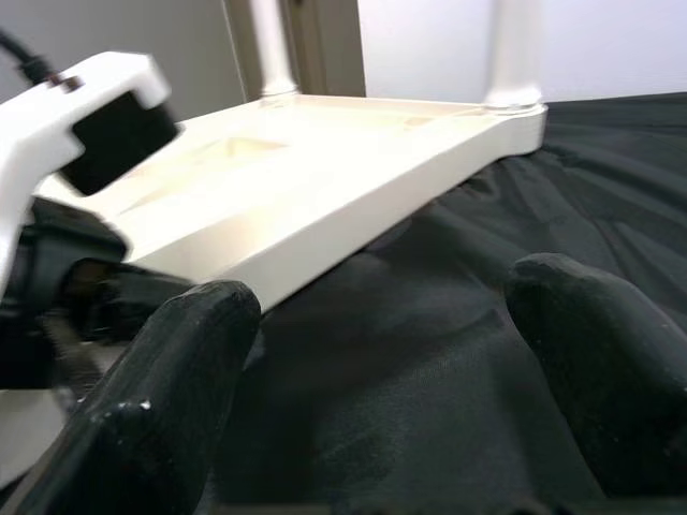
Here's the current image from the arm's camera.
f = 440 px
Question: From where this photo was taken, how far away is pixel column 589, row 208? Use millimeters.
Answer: 281 mm

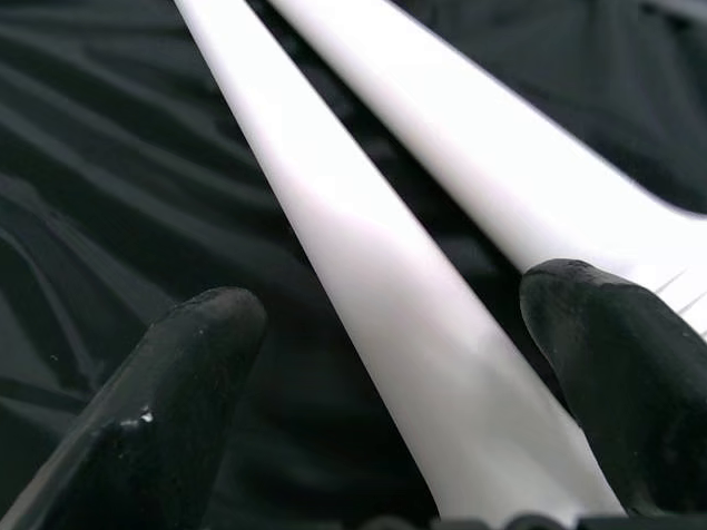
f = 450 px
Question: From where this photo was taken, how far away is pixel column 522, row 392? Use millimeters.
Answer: 106 mm

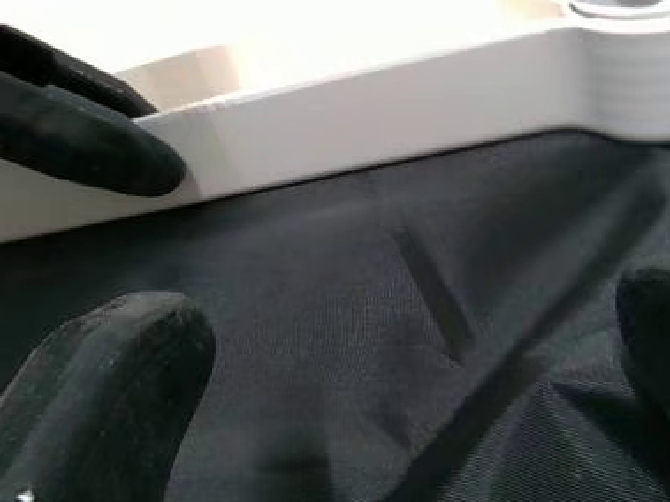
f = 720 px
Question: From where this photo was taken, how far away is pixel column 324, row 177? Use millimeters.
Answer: 211 mm

